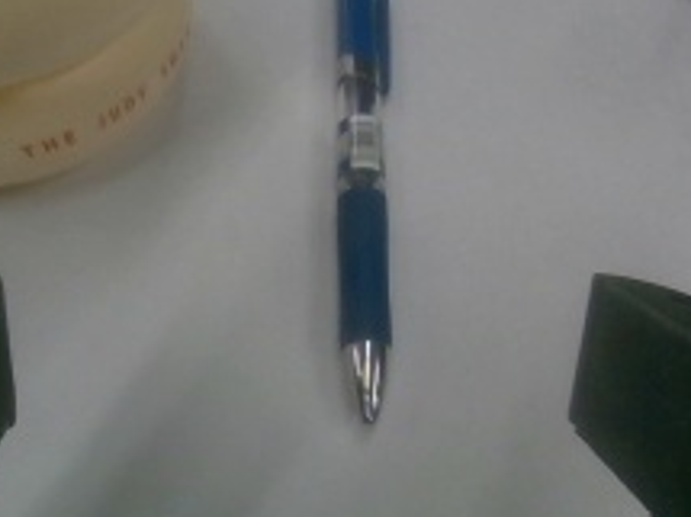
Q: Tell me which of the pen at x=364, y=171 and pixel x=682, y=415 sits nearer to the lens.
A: pixel x=682, y=415
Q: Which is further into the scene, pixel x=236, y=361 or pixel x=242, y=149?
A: pixel x=242, y=149
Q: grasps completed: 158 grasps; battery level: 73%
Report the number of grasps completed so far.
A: 158 grasps
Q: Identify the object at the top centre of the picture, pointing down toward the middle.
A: a pen
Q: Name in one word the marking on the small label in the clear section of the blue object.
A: barcode
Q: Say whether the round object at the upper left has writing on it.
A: Yes, it does.
